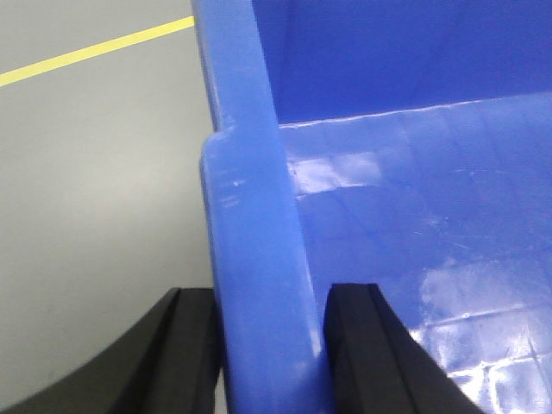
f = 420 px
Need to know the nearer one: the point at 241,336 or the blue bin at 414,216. the point at 241,336
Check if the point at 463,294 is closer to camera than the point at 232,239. no
